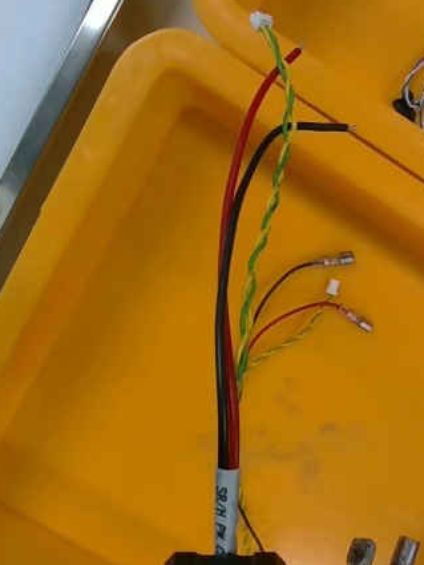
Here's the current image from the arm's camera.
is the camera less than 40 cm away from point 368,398 yes
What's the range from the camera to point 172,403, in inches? 12.0 in
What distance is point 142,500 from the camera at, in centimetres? 31.9 cm
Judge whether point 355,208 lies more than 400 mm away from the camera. no
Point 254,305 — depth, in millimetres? 291 mm
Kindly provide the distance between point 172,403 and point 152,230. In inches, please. 4.0 in
